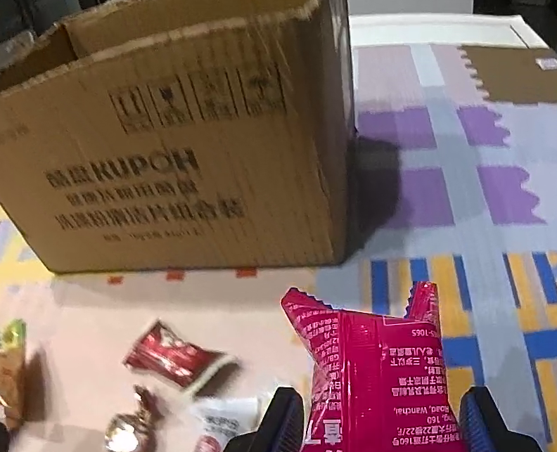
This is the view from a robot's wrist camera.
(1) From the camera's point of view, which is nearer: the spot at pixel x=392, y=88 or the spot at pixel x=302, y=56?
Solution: spot at pixel x=302, y=56
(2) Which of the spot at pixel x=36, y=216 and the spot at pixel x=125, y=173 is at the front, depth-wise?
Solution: spot at pixel x=125, y=173
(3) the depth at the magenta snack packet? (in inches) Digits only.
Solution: 3.7
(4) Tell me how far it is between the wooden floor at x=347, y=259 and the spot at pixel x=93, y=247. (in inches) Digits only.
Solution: not in the image
